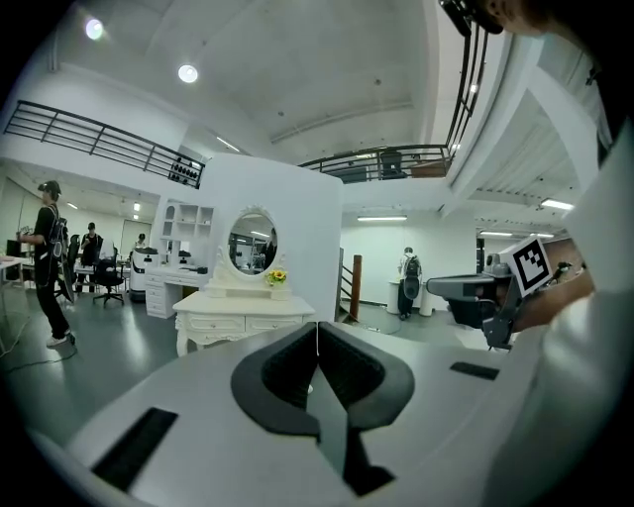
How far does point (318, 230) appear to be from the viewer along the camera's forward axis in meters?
1.589

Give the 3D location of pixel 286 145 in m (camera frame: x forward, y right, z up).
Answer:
(5.588, -1.262, 4.619)

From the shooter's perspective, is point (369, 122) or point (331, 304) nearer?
point (331, 304)

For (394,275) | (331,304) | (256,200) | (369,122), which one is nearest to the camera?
(331,304)

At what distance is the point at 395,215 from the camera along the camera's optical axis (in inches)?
135.20

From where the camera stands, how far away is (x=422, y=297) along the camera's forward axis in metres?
3.084

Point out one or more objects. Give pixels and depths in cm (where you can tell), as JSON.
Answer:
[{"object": "dressing table", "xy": [244, 318], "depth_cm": 89.1}, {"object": "oval mirror", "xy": [252, 241]}]

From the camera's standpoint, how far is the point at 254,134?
4.593m

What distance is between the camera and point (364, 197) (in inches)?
121.22

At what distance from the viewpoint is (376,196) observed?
2949 mm

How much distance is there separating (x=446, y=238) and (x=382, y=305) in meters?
2.439

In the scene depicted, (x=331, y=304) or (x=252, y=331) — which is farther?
(x=331, y=304)

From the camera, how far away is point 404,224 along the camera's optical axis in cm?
366.1

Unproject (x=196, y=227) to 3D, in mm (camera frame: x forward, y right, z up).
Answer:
(2125, -2021, 419)

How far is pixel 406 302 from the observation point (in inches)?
114.67

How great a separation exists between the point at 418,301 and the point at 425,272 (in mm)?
749

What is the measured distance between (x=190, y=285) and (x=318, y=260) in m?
1.921

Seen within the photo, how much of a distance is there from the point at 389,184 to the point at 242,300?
3.236 m
